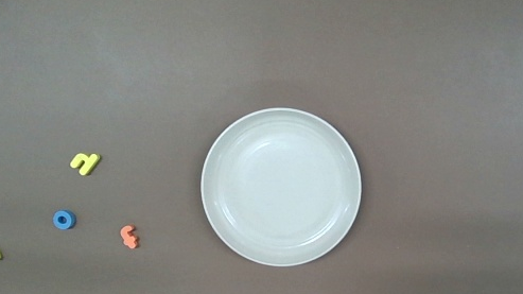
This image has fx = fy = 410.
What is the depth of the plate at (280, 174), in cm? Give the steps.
Actual size ≈ 19.8 cm
Edge pixels: (202, 187), (361, 187)
Size in pixels = 361 − 202 = 159 px
Depth = focal length × actual size / size in pixels = 410 × 19.8 / 159 = 51.1 cm
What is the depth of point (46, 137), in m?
0.529
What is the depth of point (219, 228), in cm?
52.1
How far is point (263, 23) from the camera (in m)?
0.501
